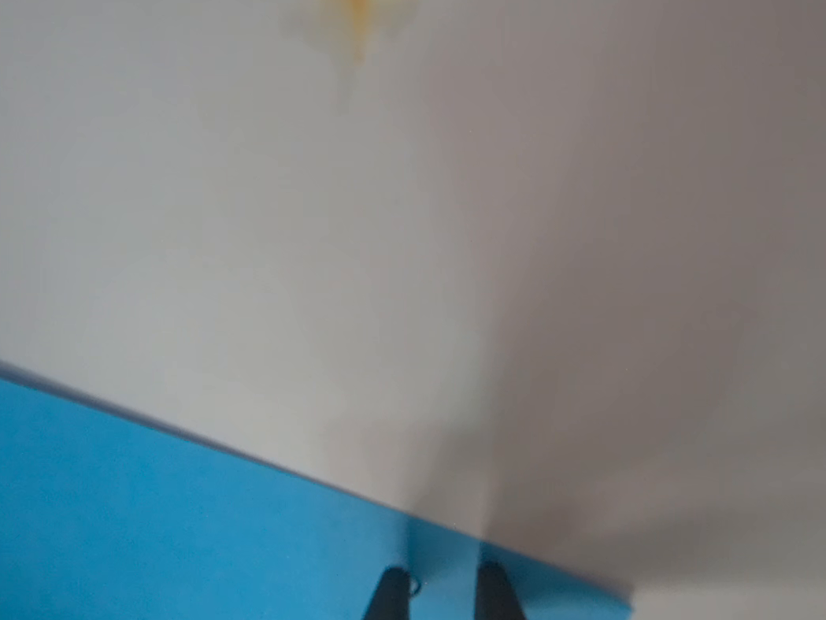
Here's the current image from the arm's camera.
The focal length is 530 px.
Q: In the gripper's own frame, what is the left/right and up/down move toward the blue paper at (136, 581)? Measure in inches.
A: left: 3.1in, then down: 1.3in
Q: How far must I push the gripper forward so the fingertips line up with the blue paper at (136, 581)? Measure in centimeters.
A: ~2.4cm
